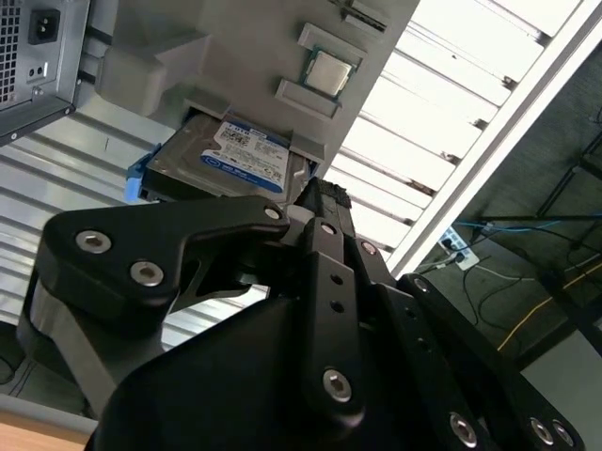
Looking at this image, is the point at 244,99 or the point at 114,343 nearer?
the point at 114,343

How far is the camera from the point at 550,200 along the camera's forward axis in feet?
4.063

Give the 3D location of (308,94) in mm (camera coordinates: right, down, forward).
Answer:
(8, -112, 323)

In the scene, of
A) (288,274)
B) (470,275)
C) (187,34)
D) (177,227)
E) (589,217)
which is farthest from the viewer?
(470,275)

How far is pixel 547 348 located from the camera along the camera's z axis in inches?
64.08

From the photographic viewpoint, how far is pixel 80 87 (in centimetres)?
34.0

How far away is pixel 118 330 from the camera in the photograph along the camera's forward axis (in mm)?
69

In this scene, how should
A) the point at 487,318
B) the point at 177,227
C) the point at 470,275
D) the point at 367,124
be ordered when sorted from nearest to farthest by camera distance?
the point at 177,227 → the point at 367,124 → the point at 470,275 → the point at 487,318

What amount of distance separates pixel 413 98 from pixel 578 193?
4.108 ft

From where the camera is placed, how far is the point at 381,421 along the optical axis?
6.9 centimetres

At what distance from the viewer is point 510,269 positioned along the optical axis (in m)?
1.459

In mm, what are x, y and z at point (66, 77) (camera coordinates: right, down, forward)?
(-206, -129, 326)

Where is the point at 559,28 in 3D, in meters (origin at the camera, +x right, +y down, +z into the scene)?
(0.214, -0.161, 0.304)

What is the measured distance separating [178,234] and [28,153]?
1.279ft

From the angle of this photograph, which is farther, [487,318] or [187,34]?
[487,318]

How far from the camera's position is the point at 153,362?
0.061m

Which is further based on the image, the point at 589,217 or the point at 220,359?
the point at 589,217

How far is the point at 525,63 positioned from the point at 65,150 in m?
0.440

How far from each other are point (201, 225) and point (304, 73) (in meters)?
0.263

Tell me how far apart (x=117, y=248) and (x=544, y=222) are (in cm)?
140.8

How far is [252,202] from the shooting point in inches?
4.44

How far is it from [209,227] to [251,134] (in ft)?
0.774

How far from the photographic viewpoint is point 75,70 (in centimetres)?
32.4
